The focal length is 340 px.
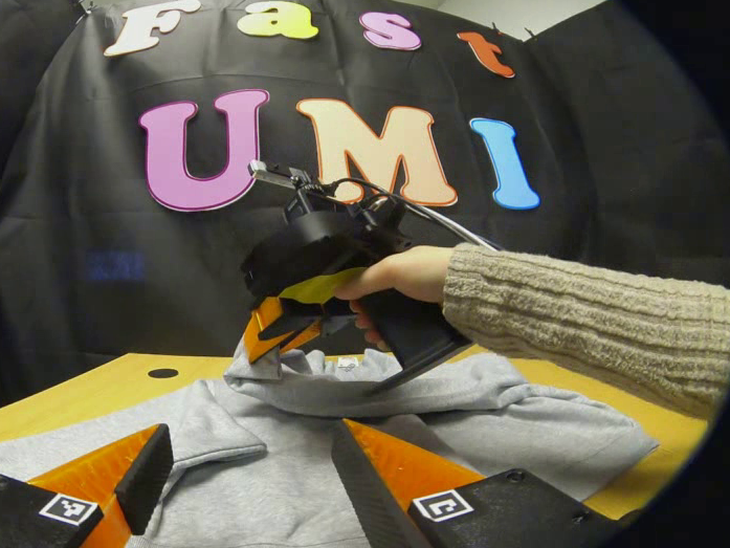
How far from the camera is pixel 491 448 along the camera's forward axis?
0.236 meters

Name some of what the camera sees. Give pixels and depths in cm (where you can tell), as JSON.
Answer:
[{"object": "knit sleeve", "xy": [578, 323]}, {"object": "grey sweatshirt", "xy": [265, 512], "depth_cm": 15.4}, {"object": "wooden table", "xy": [634, 410]}]

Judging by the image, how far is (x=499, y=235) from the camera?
74.5cm

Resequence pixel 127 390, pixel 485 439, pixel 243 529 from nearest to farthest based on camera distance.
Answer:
pixel 243 529, pixel 485 439, pixel 127 390

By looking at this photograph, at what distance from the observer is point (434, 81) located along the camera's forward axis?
74.1 cm

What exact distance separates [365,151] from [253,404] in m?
0.569

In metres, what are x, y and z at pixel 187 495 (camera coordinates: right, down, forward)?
(-0.103, 0.174, 0.158)

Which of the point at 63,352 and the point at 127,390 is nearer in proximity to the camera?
the point at 127,390

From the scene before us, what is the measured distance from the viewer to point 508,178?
759mm

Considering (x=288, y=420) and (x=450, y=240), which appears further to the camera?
(x=450, y=240)

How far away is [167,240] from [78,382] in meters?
0.373

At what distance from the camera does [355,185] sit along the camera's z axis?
64.3 cm

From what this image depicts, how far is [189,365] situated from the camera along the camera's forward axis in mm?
541

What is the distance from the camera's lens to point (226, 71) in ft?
2.005

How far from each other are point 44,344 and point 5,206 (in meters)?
0.414

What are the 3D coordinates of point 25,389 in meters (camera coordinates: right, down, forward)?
(-0.786, 0.338, 0.450)

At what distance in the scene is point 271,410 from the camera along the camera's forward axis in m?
0.331

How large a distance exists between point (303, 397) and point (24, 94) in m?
1.044
